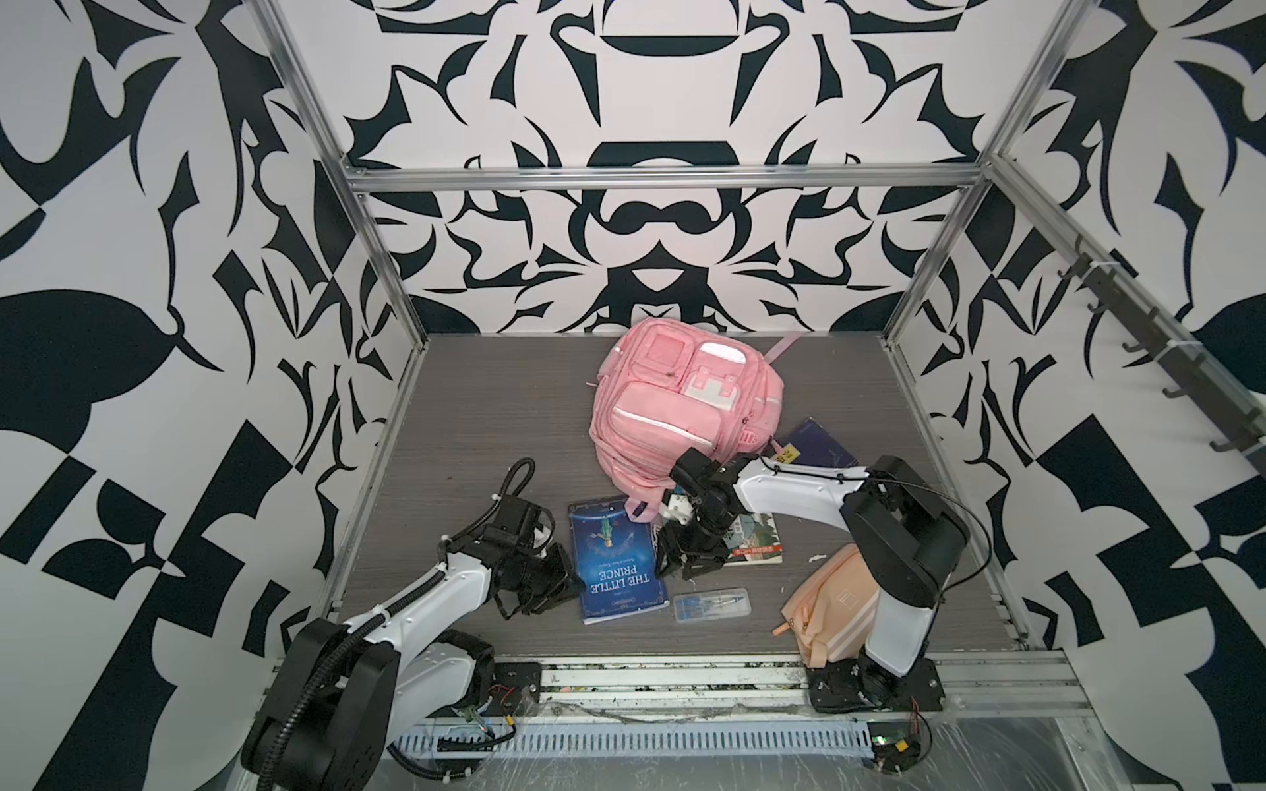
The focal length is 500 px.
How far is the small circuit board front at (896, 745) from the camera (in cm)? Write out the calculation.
Real span: about 6.7 cm
Opposite edges: (872, 745), (920, 745)
Span in the image = 920 - 872 = 48 px
Depth = focal length * real span / span in the image = 500 * 6.7 / 48 = 69.8 cm
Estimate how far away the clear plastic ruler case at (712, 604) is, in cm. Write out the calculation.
Real span: about 13.1 cm
Opposite edges: (673, 609), (750, 598)
Span in the image = sqrt((750 - 673)^2 + (609 - 598)^2) = 78 px
Depth = focal length * real span / span in the image = 500 * 13.1 / 78 = 84.0 cm
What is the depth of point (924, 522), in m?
0.516
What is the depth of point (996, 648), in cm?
80.2
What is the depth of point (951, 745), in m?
0.711
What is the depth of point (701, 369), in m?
1.097
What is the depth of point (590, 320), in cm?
126.0
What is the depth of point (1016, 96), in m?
0.853
